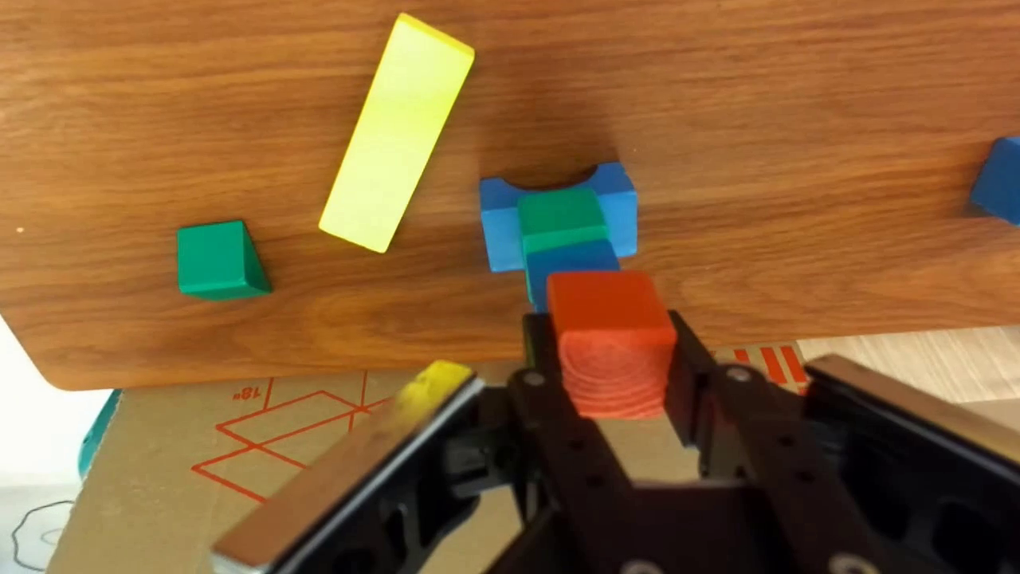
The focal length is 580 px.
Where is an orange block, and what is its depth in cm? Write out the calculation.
Location: (607, 309)
Edge pixels: (611, 272), (614, 417)
Size in the image = √((614 - 611)² + (417 - 272)²) = 145 px
Physical size ≈ 4.2 cm
Depth = focal length · physical size / size in the image = 580 · 4.2 / 145 = 16.8 cm
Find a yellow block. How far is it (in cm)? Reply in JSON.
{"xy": [426, 60], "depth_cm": 21.0}
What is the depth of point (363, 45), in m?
0.22
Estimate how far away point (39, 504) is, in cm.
150.3
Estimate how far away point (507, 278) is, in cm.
27.9
